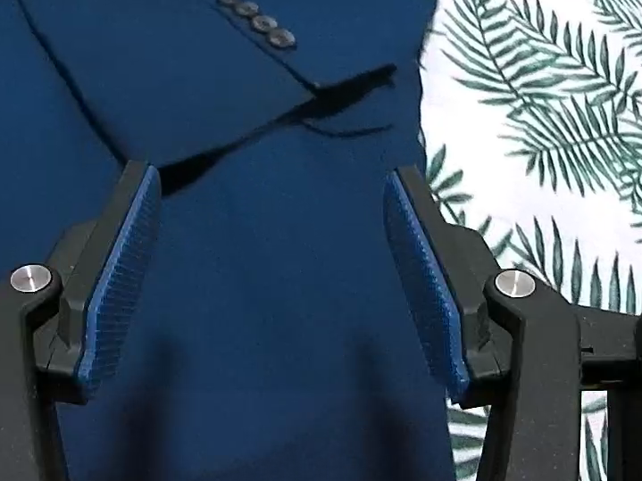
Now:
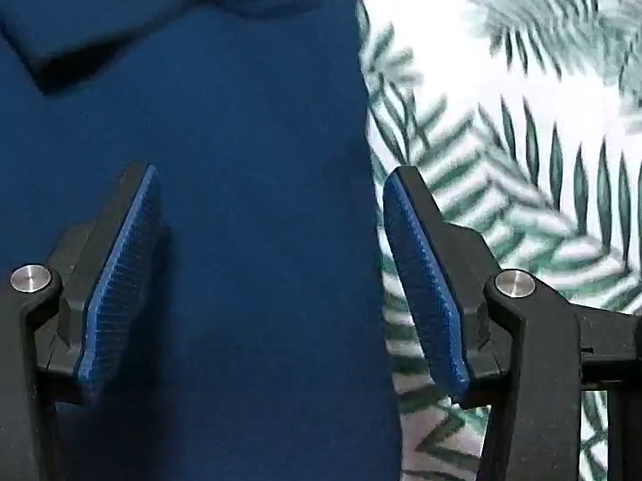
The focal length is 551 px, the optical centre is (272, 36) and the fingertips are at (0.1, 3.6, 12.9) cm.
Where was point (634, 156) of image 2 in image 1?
[641, 267]
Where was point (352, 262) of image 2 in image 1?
[400, 339]
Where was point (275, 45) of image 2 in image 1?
[353, 165]
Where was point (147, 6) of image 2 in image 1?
[236, 120]
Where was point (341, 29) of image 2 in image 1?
[406, 149]
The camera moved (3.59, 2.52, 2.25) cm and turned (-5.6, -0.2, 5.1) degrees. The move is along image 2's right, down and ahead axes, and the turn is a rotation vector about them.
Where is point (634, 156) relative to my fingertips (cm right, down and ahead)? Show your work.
Match in image 1: (641, 267)
Lens distortion: too large to triangulate
Estimated depth ≈ 19.2 cm
Right of the camera ≈ 15.3 cm
Down from the camera ≈ 5.1 cm
Offset = (right, down, depth) - fingertips = (15.3, 5.1, 19.2) - (0.1, 3.6, 12.9) = (15.2, 1.5, 6.3) cm
Would closing now pinch that exact spot? no
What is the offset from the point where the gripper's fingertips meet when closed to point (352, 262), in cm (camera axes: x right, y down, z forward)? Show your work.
Match in image 1: (400, 339)
Lens distortion: too large to triangulate
Estimated depth ≈ 13.9 cm
Right of the camera ≈ 2.2 cm
Down from the camera ≈ 6.1 cm
Offset = (right, down, depth) - fingertips = (2.2, 6.1, 13.9) - (0.1, 3.6, 12.9) = (2.1, 2.5, 1.0) cm
Would closing now pinch that exact spot? no
